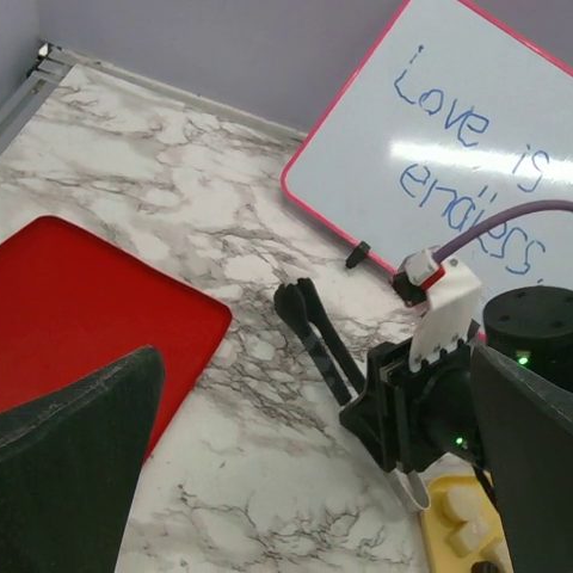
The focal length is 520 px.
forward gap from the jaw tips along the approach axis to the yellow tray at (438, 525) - 5.1cm
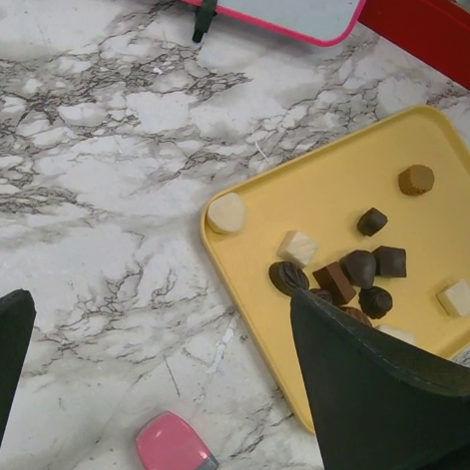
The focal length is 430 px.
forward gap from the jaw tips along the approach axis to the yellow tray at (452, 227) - 20.4cm
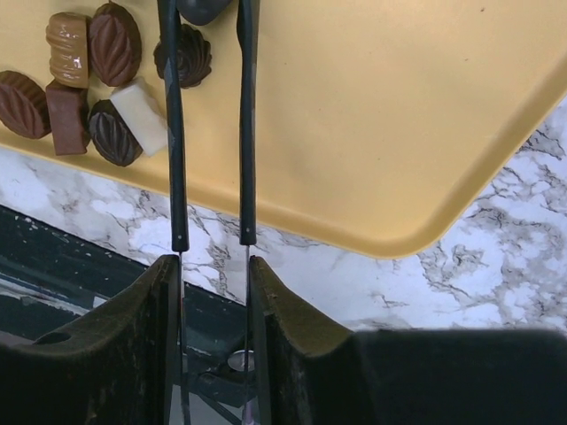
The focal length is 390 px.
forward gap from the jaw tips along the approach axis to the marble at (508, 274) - 6.7cm
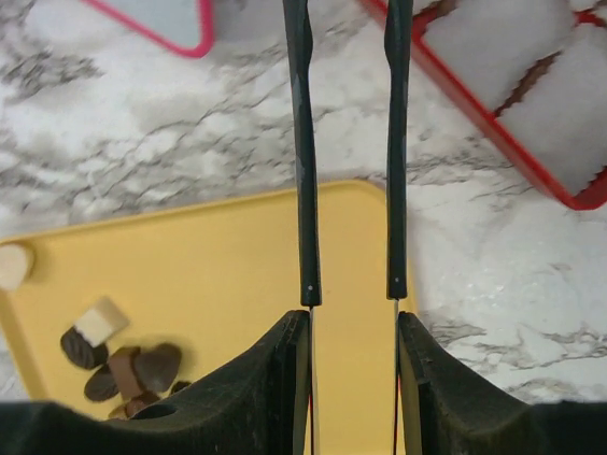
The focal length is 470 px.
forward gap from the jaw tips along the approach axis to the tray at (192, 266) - 12.6cm
